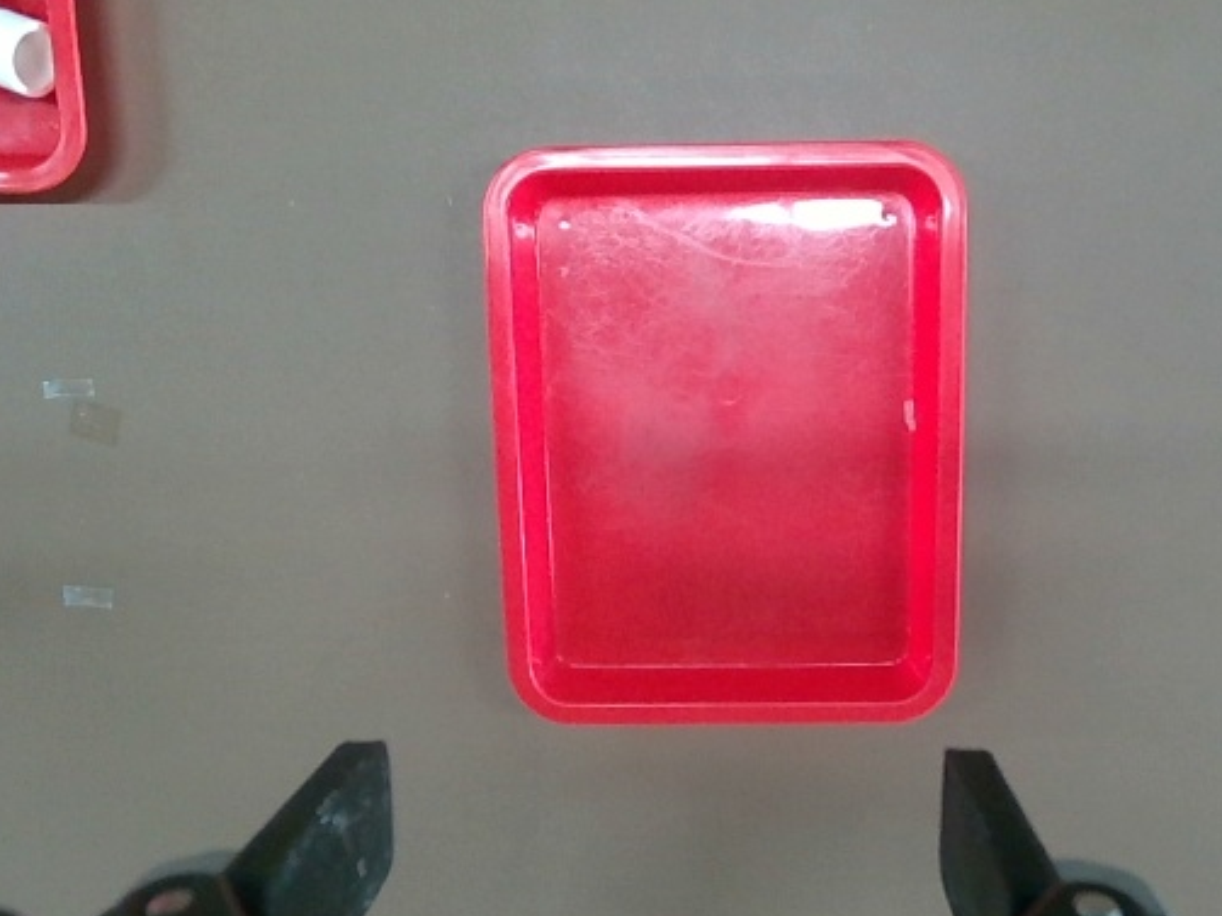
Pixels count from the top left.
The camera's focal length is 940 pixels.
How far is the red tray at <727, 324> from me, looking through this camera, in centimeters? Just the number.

55.3

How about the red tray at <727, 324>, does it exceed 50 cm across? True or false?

False

